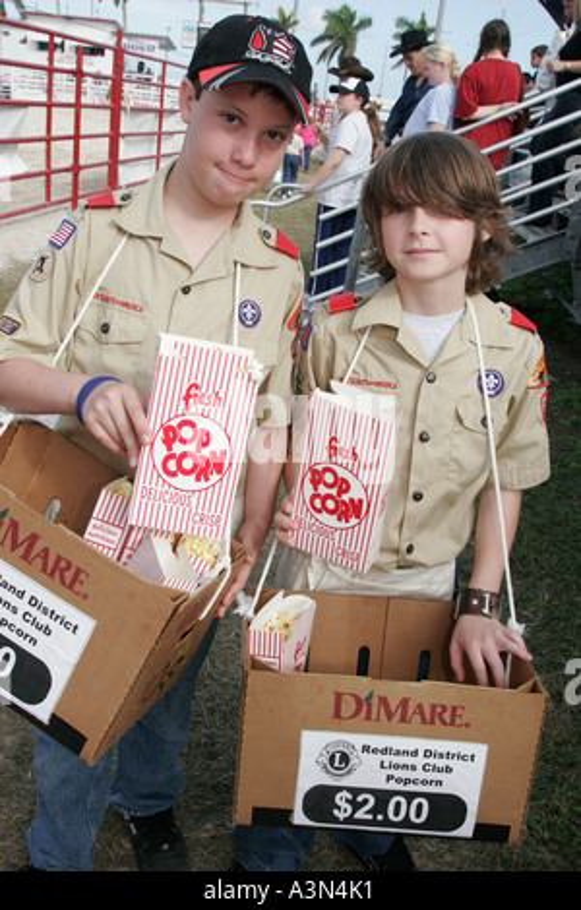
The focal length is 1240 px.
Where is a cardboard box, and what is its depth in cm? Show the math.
Location: (386, 732)
Edges: (243, 713), (537, 748)
Size in pixels = sqrt((537 - 243)^2 + (748 - 713)^2) = 296 px
True size ≈ 37.9 cm
Distance = focal length * true size / size in pixels = 1240 * 37.9 / 296 = 158.8 cm
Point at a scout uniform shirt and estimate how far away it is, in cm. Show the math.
Location: (438, 413)
Edges: (392, 285), (469, 533)
Size in pixels = sqrt((469 - 392)^2 + (533 - 285)^2) = 260 px
True size ≈ 38.9 cm
Distance = focal length * true size / size in pixels = 1240 * 38.9 / 260 = 185.5 cm
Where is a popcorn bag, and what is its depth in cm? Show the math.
Location: (194, 438)
Edges: (177, 531), (212, 343)
Size in pixels = sqrt((212 - 177)^2 + (531 - 343)^2) = 191 px
True size ≈ 24.3 cm
Distance = focal length * true size / size in pixels = 1240 * 24.3 / 191 = 157.8 cm
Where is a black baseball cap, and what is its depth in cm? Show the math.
Location: (254, 59)
Edges: (198, 43), (310, 76)
Size in pixels = sqrt((310 - 198)^2 + (76 - 43)^2) = 117 px
True size ≈ 15.6 cm
Distance = focal length * true size / size in pixels = 1240 * 15.6 / 117 = 165.3 cm
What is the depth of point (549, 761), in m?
2.48
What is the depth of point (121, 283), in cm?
173.8
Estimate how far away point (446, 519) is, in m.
1.89
